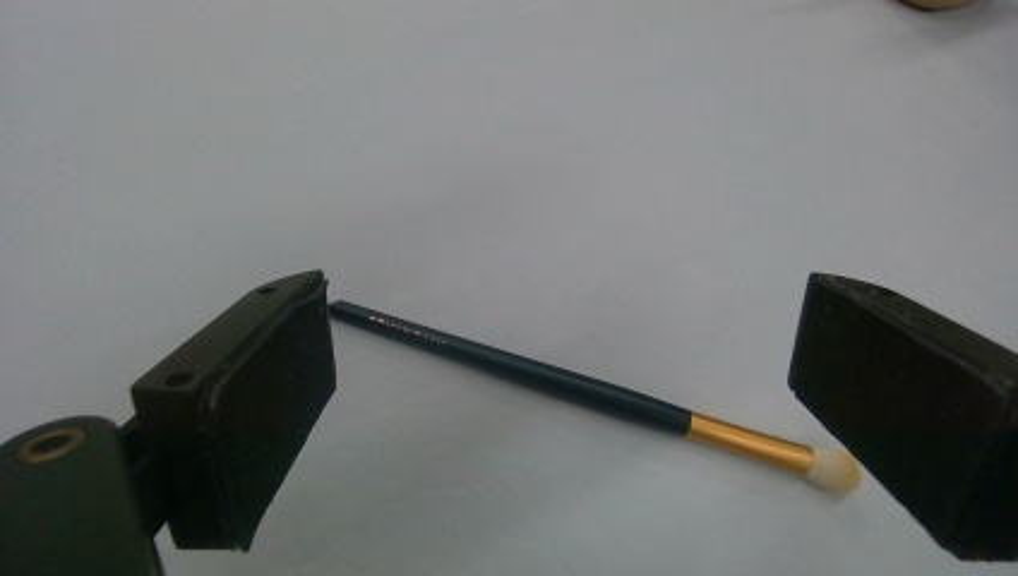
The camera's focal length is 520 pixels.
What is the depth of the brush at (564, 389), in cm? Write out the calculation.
Physical size ≈ 15.0 cm
Edges: (351, 326), (857, 477)
Apparent size = √((857 − 351)² + (477 − 326)²) = 528 px
Depth = focal length × physical size / apparent size = 520 × 15.0 / 528 = 14.8 cm
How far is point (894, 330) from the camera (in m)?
0.08
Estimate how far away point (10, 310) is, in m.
0.15
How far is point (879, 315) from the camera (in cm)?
8.0
